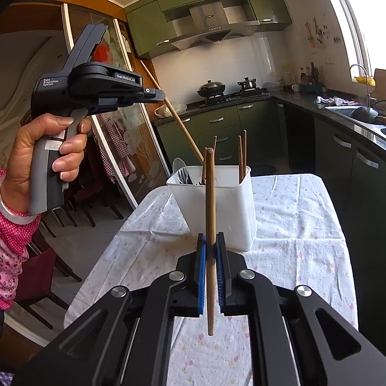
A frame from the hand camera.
### If you measured from the camera, how much farther would the spot at x=220, y=51 be than the white utensil holder at x=227, y=208? Measure in cm.
147.2

### If you measured from the camera, how much farther would the tablecloth at x=293, y=225 be than the spot at x=187, y=353? Measure in cm.
14.5

### If you measured from the camera, how much farther would the spot at x=191, y=132 be than the spot at x=135, y=195? Measure in cm.
46.5

### If you measured from the camera, how much farther would the spot at x=300, y=150 be than the spot at x=313, y=261? Measure in cm.
95.7

### Estimate how far from the lens the spot at x=352, y=175 is. Measure in cm.
54.5

### dist the white utensil holder at x=227, y=208 to the tablecloth at x=293, y=225? Measure in cm.
17.8

### I need the actual distance from the spot at x=220, y=51 to the spot at x=187, y=353, not the on-screen one. Measure in cm.
254.6

### For the log: distance between the spot at x=135, y=195 and the spot at x=300, y=150? Measure in cm.
134.4

